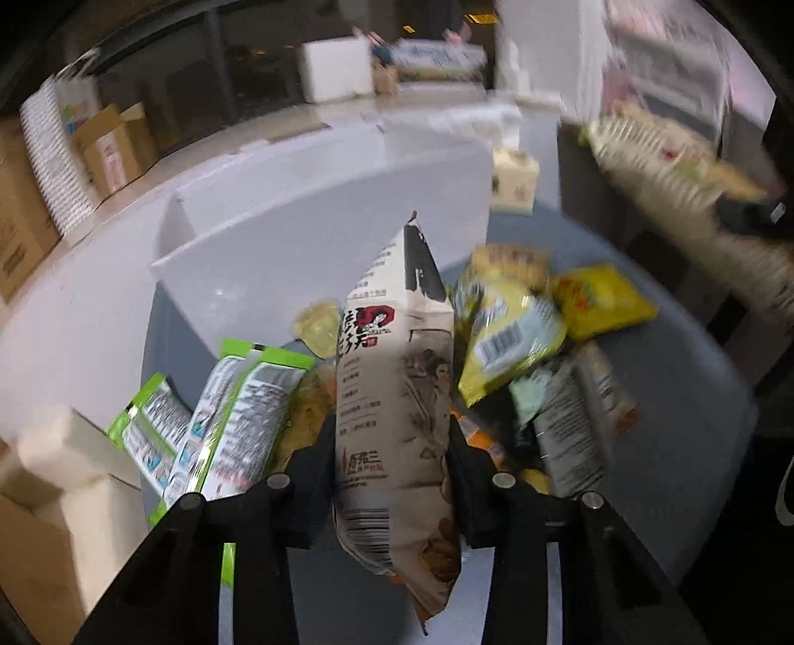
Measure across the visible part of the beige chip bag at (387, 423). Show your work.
Physical span ≈ 3.8 cm
Edges: (336, 425), (450, 421)
Span in pixels = sqrt((450 - 336)^2 + (425 - 421)^2) = 114 px
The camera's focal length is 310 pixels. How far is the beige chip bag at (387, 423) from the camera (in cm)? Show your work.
Depth = focal length * physical span / span in pixels = 310 * 3.8 / 114 = 10.3 cm
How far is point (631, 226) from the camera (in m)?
0.94
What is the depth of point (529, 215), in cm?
36.7
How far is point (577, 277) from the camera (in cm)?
25.0
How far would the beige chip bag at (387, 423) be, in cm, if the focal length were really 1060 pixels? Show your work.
Depth = focal length * physical span / span in pixels = 1060 * 3.8 / 114 = 35.3 cm
